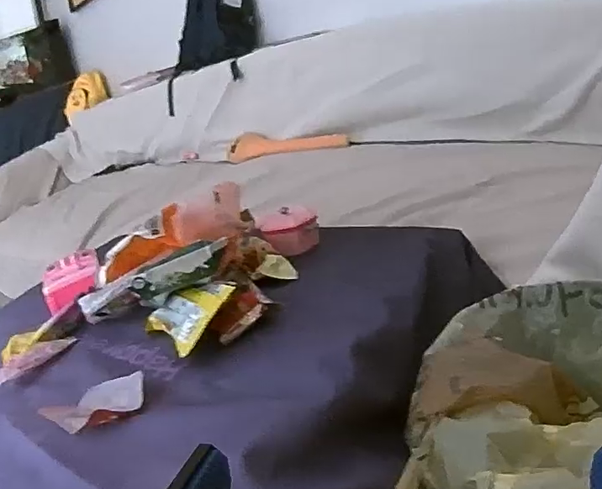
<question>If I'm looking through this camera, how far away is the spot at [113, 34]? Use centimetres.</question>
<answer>It's 211.6 cm away.</answer>
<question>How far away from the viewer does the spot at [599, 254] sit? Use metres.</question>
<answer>It's roughly 0.369 m from the lens.</answer>
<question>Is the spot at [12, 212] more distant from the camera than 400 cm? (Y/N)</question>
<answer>N</answer>
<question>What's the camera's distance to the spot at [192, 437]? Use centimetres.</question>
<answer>The camera is 29.8 cm from the spot at [192, 437].</answer>
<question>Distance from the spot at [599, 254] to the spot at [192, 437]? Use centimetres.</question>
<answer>That's roughly 33.5 cm.</answer>
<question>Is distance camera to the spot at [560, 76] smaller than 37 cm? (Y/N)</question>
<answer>N</answer>
